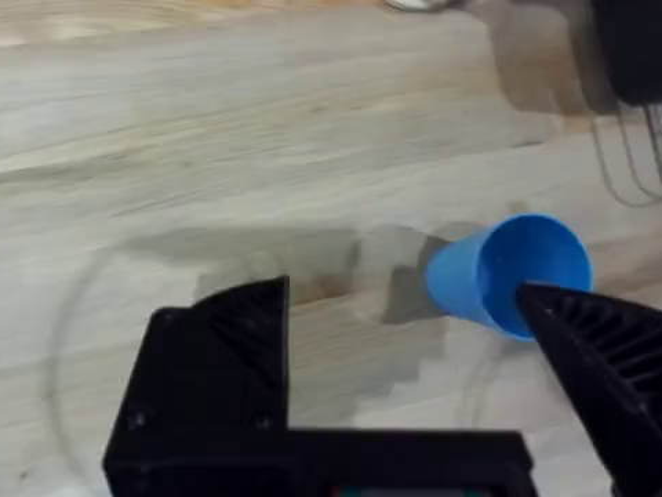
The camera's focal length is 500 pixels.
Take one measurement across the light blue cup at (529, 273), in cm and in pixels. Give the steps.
True size ~ 10.2 cm
Opposite edges: (446, 311), (585, 248)
Apparent size = sqrt((585 - 446)**2 + (311 - 248)**2) = 153 px
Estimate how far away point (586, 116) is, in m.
0.422
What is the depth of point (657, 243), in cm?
42.1
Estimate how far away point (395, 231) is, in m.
0.396
